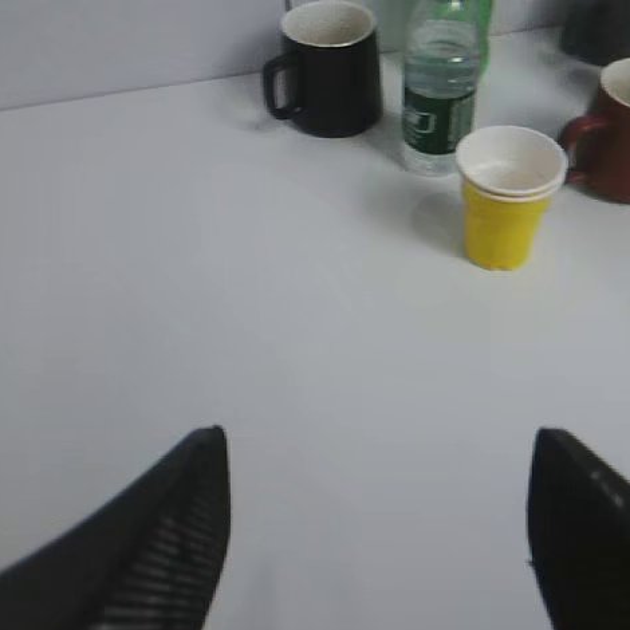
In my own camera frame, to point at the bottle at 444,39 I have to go up.
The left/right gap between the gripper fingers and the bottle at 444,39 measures 5.4 centimetres right.
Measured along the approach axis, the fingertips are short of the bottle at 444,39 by 41.5 centimetres.
